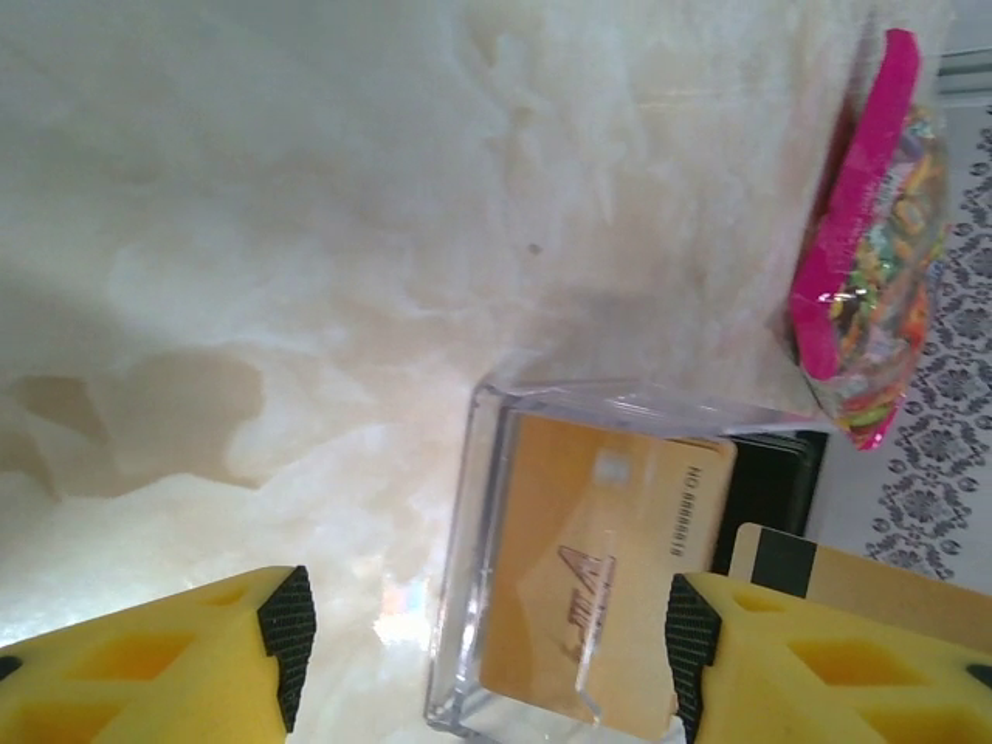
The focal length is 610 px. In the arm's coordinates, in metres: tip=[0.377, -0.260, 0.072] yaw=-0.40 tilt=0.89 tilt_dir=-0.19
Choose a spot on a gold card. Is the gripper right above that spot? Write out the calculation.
Gold card: at (597, 566)
Going straight down, the gripper lands at: (285, 488)
Offset right in the image: about 0.070 m
Offset up in the image: about -0.039 m
Image right, in the arm's axes = (cos(yaw), sin(yaw)) = (cos(-0.40), sin(-0.40)) = (0.921, -0.389)
Image up, in the arm's axes = (-sin(yaw), cos(yaw)) = (0.389, 0.921)
Move = offset right * image right + offset up * image up = 0.070 * (0.921, -0.389) + (-0.039) * (0.389, 0.921) = (0.049, -0.063) m
Target = tip + move = (0.377, -0.260) + (0.049, -0.063) = (0.426, -0.323) m
Distance to move = sqrt(0.049^2 + (-0.063)^2) = 0.080 m
Lined up (within 0.02 m)? 0.080 >= 0.02, so no
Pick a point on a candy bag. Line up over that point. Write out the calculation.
Candy bag: at (876, 233)
Going straight down, the gripper lands at: (285, 488)
Offset right in the image: about 0.369 m
Offset up in the image: about 0.039 m
Image right, in the arm's axes = (cos(yaw), sin(yaw)) = (cos(-0.40), sin(-0.40)) = (0.921, -0.389)
Image up, in the arm's axes = (-sin(yaw), cos(yaw)) = (0.389, 0.921)
Move = offset right * image right + offset up * image up = 0.369 * (0.921, -0.389) + 0.039 * (0.389, 0.921) = (0.355, -0.108) m
Target = tip + move = (0.377, -0.260) + (0.355, -0.108) = (0.732, -0.368) m
Distance to move = sqrt(0.355^2 + (-0.108)^2) = 0.371 m
Already lined up (within 0.02 m)? 0.371 >= 0.02, so no
